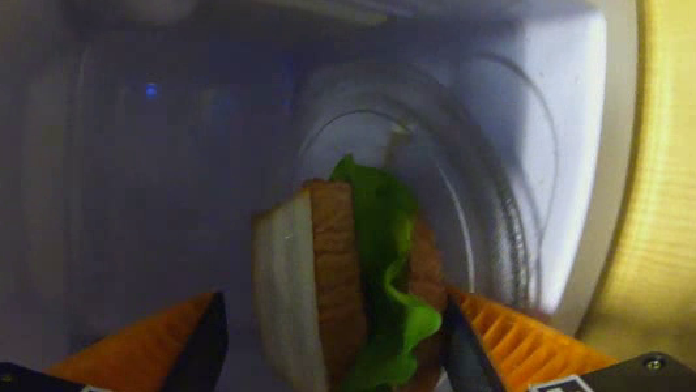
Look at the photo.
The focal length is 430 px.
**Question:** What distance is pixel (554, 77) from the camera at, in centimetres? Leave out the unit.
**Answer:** 12.4

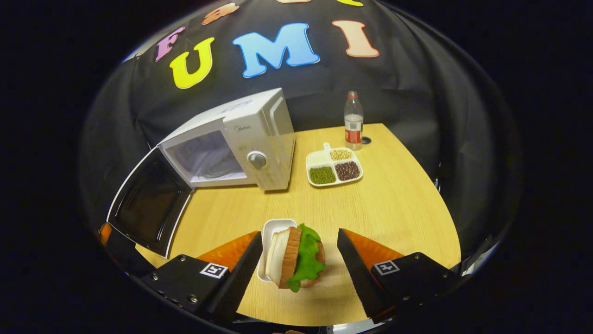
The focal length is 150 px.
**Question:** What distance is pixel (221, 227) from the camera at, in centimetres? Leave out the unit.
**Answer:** 34.3

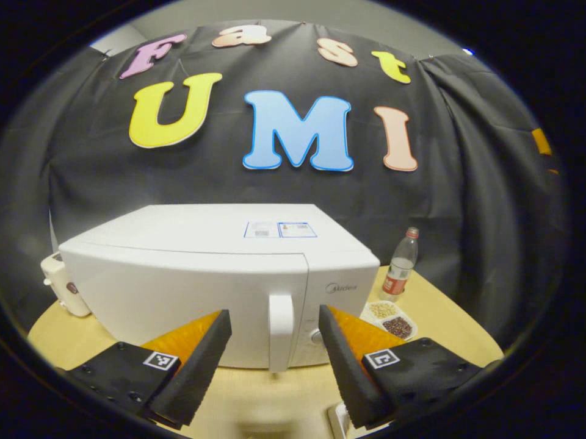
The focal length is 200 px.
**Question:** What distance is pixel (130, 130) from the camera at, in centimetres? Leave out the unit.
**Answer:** 41.6

